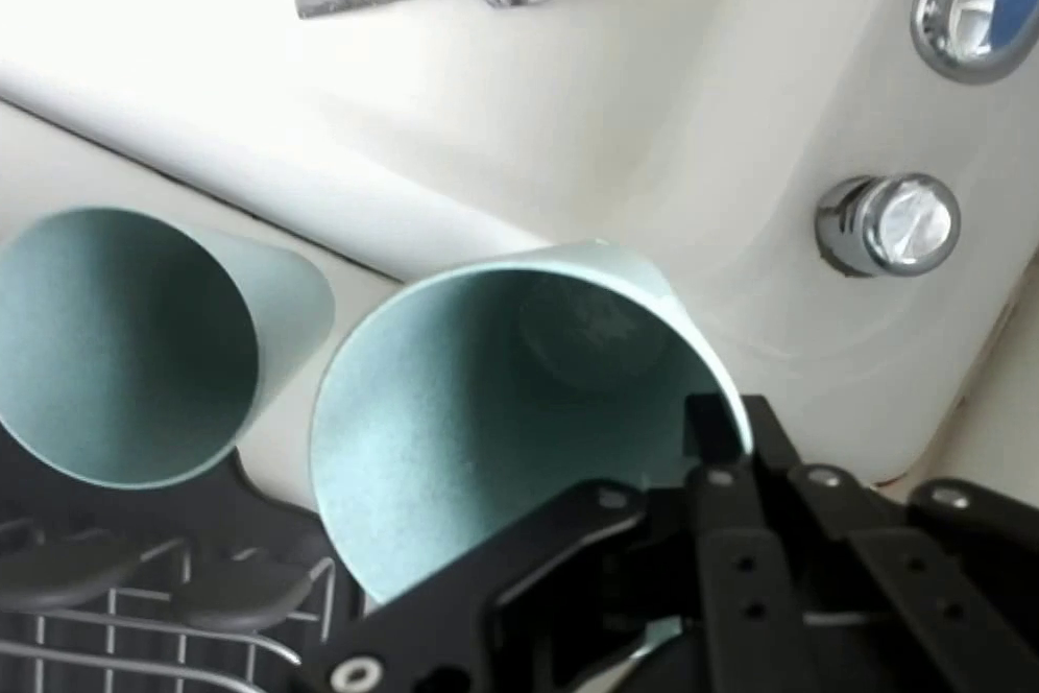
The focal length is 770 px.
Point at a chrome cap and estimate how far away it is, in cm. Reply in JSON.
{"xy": [898, 223], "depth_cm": 29.8}
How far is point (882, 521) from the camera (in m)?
0.115
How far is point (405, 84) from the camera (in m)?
0.515
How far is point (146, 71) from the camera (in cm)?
33.4
